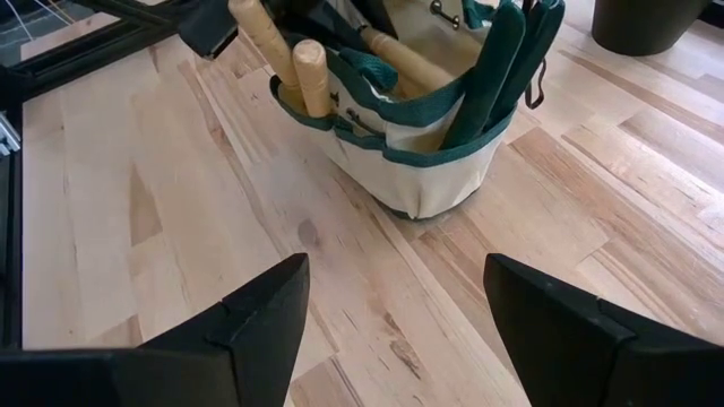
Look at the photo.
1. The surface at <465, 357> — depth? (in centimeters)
About 25.2 cm
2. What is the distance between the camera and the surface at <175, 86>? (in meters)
About 0.483 m
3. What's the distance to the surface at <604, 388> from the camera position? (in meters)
About 0.062 m
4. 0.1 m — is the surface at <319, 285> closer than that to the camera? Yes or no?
No
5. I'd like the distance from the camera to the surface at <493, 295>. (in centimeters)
About 10.0 cm
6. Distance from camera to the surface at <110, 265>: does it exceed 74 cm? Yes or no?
No
